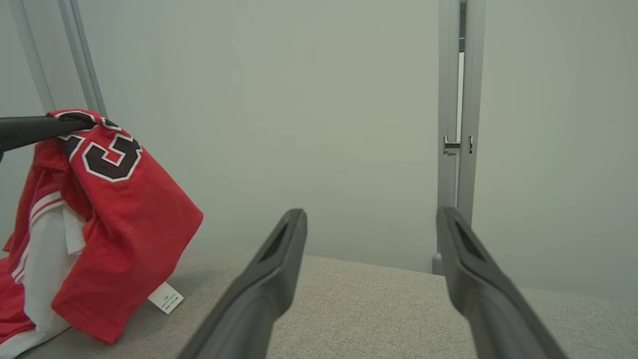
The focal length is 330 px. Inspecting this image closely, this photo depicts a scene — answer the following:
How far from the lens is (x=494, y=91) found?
0.542m

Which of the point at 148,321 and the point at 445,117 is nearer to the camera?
the point at 148,321

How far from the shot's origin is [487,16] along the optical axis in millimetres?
516

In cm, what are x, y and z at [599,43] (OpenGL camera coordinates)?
(42.6, 21.0, -45.1)

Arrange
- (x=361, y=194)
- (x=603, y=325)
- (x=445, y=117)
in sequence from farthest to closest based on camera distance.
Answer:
1. (x=361, y=194)
2. (x=445, y=117)
3. (x=603, y=325)

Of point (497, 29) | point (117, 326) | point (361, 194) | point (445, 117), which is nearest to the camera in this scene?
point (117, 326)

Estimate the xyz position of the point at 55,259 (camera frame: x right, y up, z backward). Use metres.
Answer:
(-0.274, -0.084, -0.369)

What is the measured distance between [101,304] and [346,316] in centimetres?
25.0

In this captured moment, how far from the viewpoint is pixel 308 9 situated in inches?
25.30

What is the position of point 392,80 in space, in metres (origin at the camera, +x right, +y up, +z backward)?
(0.140, 0.186, -0.614)

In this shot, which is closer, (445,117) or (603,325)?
(603,325)

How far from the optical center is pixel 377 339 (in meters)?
0.312

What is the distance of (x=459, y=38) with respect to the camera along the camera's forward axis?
0.550 meters

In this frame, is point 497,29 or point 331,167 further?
point 331,167

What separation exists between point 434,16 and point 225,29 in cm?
43.3

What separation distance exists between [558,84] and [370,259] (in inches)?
19.86

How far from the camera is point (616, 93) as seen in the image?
45.7 cm

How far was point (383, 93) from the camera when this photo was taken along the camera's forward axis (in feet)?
2.061

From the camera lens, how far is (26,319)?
0.400 m

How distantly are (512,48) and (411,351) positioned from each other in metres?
0.495

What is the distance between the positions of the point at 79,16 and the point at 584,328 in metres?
1.202

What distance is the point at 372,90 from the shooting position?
63.6 cm
